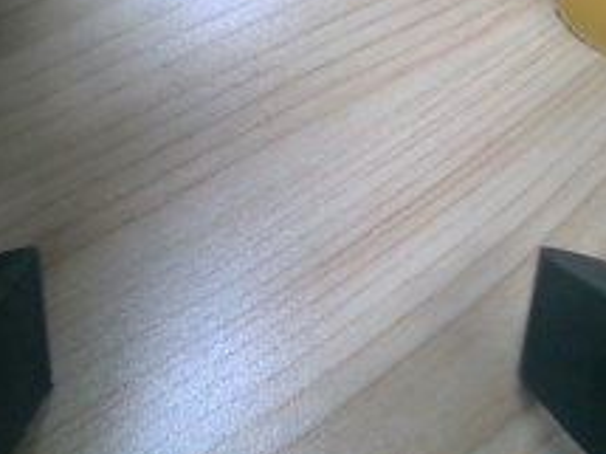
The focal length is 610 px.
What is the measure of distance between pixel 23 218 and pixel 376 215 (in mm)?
68

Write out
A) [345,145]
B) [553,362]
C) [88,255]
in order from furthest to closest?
[345,145] → [88,255] → [553,362]

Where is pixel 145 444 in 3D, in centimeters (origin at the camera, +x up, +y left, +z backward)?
(-3.5, 2.6, -9.6)

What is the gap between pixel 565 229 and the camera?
0.419 ft

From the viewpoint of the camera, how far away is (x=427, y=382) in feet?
0.356

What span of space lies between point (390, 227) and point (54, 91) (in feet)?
0.250

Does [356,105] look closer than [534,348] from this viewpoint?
No

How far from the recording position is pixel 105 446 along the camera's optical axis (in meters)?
0.095

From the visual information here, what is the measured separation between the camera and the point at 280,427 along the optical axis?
10.1 cm

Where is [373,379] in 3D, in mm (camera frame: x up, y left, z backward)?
(-26, -12, -107)

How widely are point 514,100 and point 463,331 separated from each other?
0.058 meters

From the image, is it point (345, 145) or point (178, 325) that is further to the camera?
point (345, 145)

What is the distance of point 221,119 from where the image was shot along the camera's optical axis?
12.9 centimetres

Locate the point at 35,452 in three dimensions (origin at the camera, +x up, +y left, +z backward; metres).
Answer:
(-0.036, 0.043, -0.093)

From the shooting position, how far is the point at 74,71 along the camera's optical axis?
0.130 m

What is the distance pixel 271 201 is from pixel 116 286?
3.4cm

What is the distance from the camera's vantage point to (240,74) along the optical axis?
0.136m

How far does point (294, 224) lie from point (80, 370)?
48 mm

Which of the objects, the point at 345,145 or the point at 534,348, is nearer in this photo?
the point at 534,348

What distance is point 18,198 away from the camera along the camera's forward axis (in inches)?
4.47

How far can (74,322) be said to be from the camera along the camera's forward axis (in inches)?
4.08

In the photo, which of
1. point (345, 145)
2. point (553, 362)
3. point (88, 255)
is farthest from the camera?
point (345, 145)
